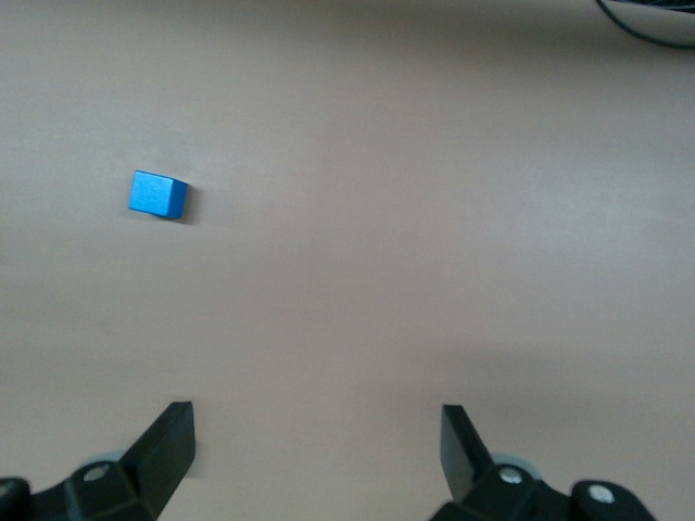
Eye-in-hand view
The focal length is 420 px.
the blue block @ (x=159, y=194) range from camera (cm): 51.5
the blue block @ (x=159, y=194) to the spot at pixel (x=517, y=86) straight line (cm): 49.7
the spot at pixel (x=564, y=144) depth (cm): 58.4
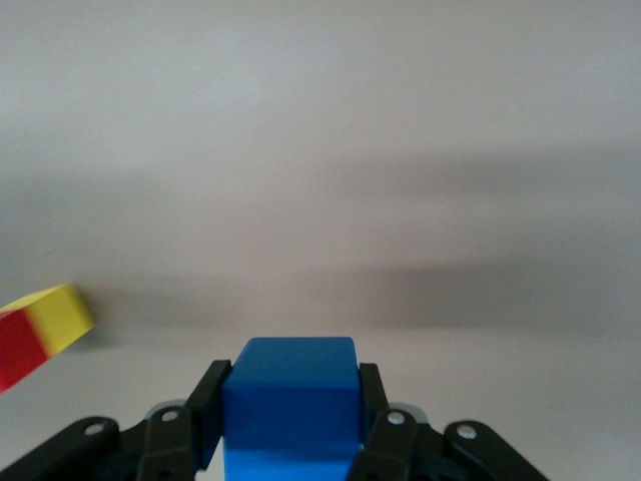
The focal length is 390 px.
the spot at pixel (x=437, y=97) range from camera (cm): 28.1
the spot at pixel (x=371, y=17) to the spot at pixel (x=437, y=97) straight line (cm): 7.3
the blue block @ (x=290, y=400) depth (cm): 13.4
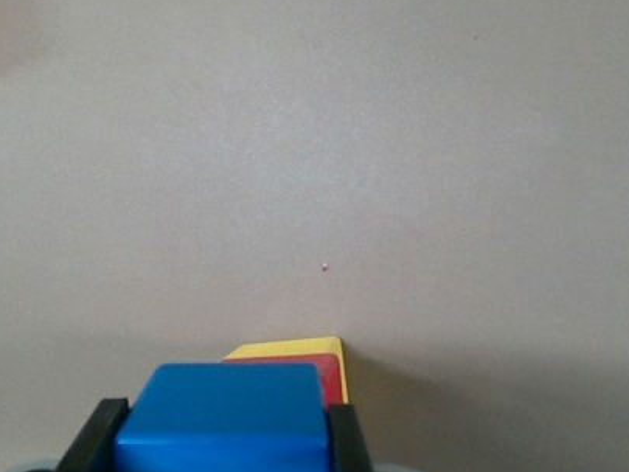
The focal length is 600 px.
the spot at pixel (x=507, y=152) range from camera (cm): 28.3
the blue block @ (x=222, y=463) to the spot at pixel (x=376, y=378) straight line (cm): 16.1
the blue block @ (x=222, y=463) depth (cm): 13.7
